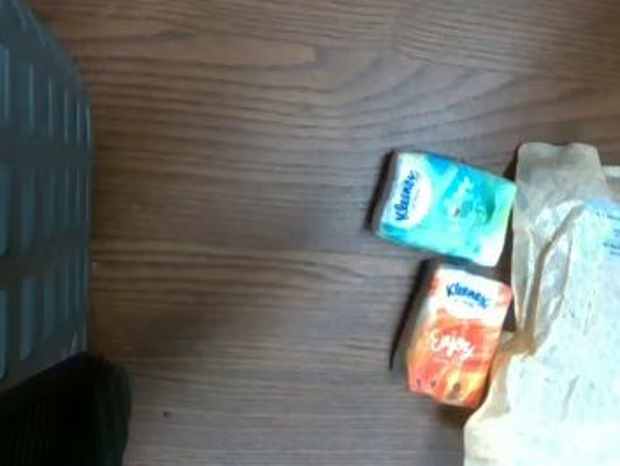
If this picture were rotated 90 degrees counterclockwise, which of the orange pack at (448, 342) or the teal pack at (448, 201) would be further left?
The teal pack.
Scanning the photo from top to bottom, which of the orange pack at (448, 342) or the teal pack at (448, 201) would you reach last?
The orange pack.
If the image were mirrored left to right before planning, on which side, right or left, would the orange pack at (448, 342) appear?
Left.
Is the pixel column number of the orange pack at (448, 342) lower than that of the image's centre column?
No.
